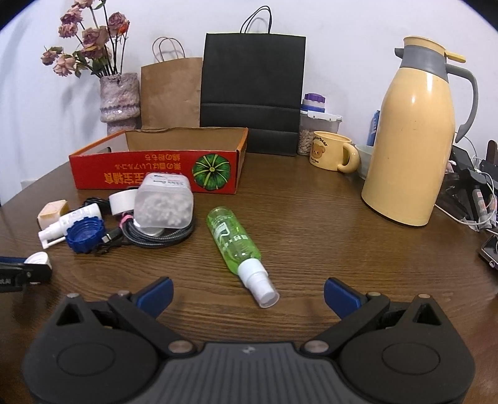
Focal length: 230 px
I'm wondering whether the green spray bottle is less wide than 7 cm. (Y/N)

Y

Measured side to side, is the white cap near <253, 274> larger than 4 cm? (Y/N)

N

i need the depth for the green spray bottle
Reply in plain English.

The green spray bottle sits about 19.9 cm away.

